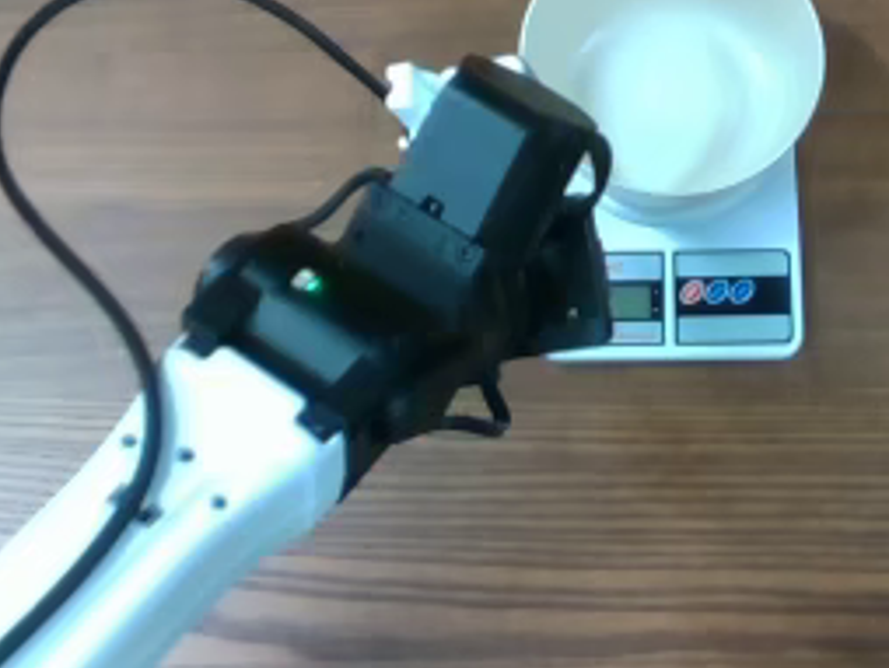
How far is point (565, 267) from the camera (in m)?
0.68
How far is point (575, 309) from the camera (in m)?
0.68
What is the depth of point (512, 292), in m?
0.64
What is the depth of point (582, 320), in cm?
67.8
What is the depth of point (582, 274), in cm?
67.5
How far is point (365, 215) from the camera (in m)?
0.56
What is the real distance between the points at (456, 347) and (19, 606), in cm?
16.6
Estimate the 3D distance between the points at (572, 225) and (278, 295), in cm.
18.7
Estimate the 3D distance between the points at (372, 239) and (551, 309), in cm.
13.3
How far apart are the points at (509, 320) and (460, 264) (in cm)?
7.9
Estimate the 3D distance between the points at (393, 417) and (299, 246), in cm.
6.5
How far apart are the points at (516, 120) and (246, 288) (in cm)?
10.7
